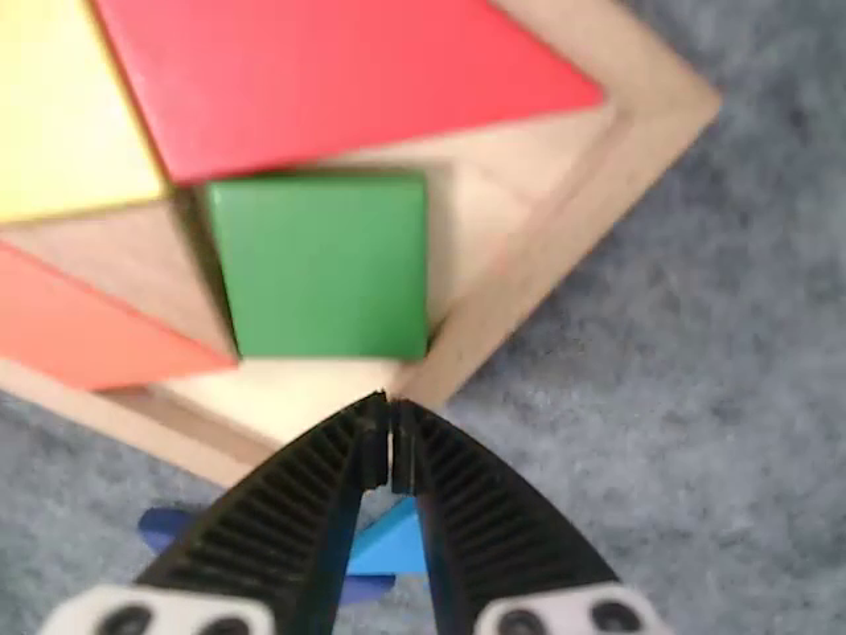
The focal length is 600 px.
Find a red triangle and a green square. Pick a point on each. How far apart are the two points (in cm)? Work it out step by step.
Red triangle: pixel (247, 85), depth ≈ 9.2 cm
Green square: pixel (324, 250), depth ≈ 10.7 cm
Difference across the image ≈ 2.6 cm
Depth difference = 10.7 - 9.2 = 1.5 cm
Total distance = √(difference across the image² + depth difference²) = √(2.6² + 1.5²) = 3.0 cm
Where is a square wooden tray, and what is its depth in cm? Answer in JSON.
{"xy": [526, 192], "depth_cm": 10.7}
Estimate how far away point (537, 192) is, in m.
0.106
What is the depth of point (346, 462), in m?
0.104
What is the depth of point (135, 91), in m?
0.093
